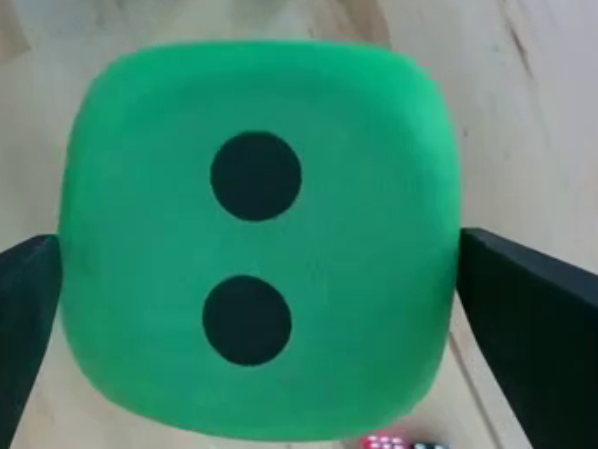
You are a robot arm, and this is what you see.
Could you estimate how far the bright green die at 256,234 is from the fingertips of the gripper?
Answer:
approx. 0.8 cm
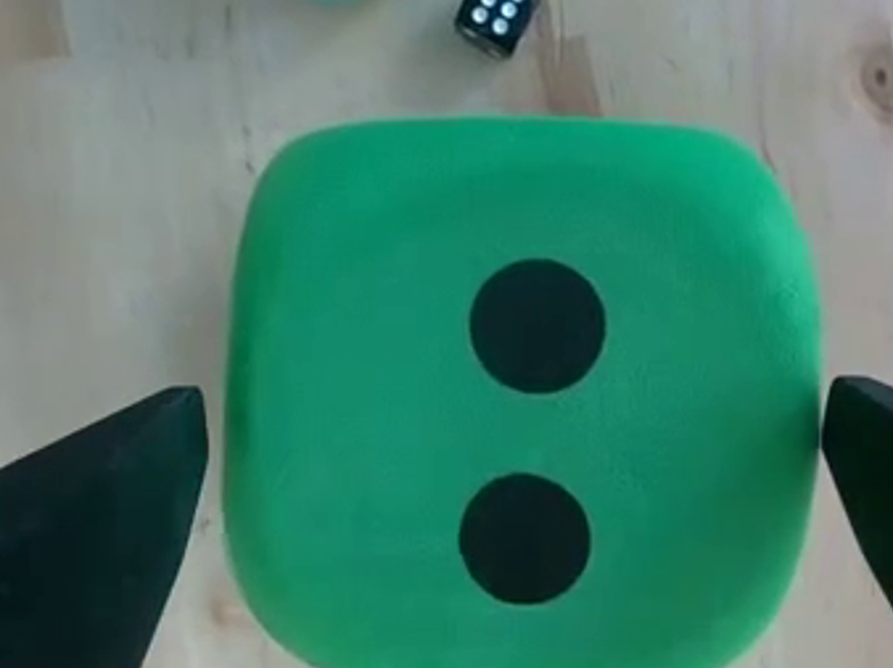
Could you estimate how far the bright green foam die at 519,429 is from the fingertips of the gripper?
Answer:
approx. 0.3 cm
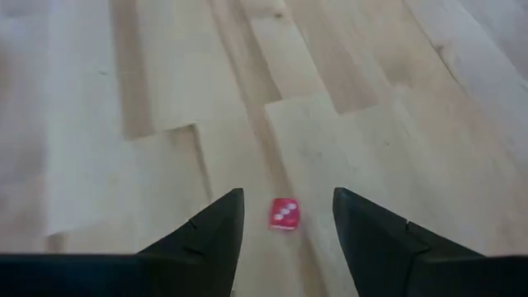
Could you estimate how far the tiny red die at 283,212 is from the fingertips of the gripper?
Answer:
approx. 2.5 cm
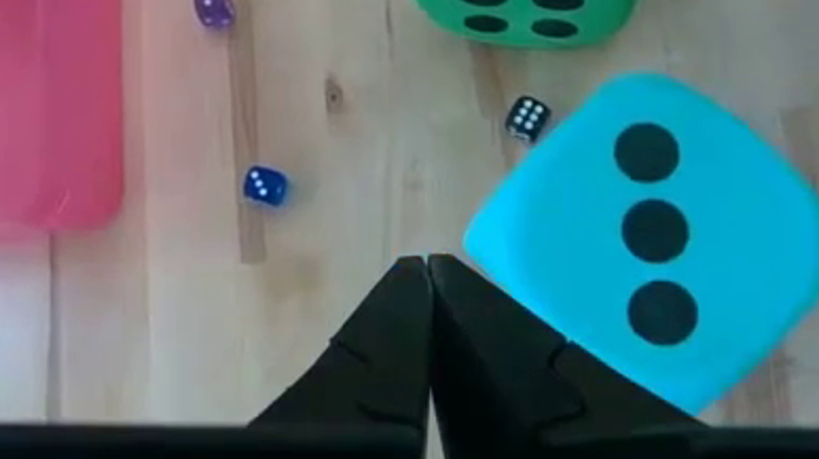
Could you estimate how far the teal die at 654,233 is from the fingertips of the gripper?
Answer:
approx. 9.8 cm
